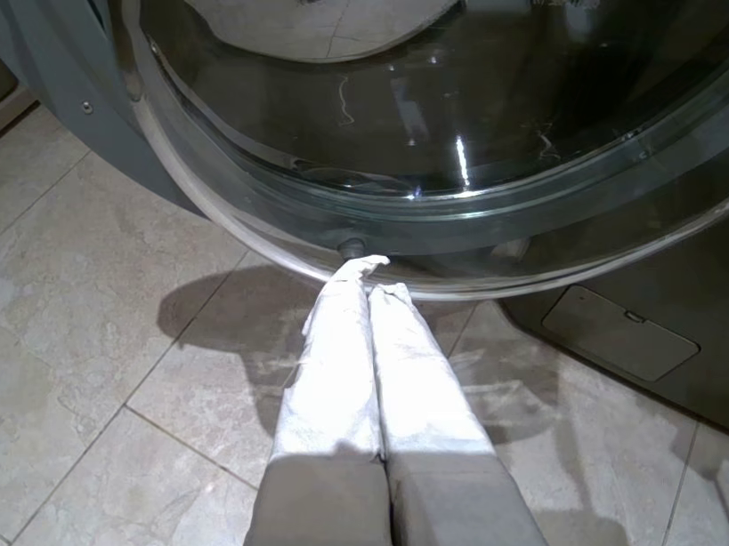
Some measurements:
- Please tell me how long the small hatch is. Roughly is fine. Don't use digits.
- Six inches
- Work out how far the small hatch is from the camera's viewpoint. Roughly is fine. Don't use digits.
- Twenty-eight inches
